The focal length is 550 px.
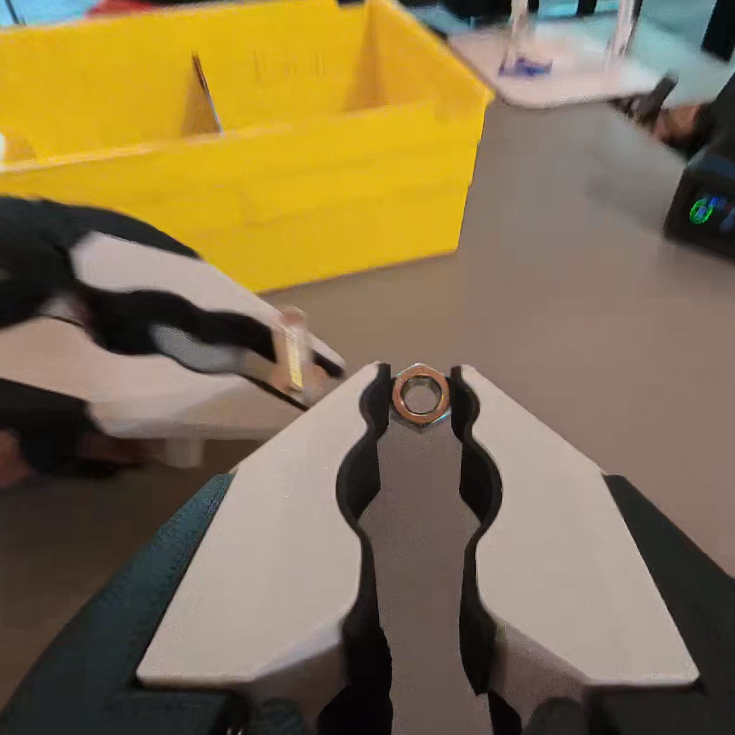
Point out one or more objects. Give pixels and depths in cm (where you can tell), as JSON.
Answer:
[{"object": "silver hex nut", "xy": [419, 395], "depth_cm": 15.4}, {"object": "grey table", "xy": [652, 436], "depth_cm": 26.2}, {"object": "bolt", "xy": [293, 348], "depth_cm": 17.2}, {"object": "lit screen", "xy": [729, 213], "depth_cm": 34.1}, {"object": "yellow bin", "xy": [230, 133]}]

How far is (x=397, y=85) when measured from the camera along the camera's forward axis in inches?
16.97

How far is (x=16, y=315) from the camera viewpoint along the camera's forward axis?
196 millimetres

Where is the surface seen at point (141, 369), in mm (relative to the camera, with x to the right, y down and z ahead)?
(-67, 2, 174)

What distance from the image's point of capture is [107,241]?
0.684 ft

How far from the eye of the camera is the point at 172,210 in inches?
11.95

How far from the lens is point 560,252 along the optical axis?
0.378 metres

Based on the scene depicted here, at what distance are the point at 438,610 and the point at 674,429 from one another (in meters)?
0.155

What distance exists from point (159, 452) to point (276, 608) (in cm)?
15.3

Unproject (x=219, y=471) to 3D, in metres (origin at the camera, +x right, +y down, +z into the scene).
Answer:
(-0.070, 0.052, 0.269)

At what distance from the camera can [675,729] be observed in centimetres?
5.2

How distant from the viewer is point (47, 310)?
21.0 centimetres

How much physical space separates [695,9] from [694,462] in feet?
12.048

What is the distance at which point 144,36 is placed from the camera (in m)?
0.425

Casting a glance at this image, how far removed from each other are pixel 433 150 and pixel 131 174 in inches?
6.18

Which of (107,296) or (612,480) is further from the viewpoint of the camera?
(107,296)
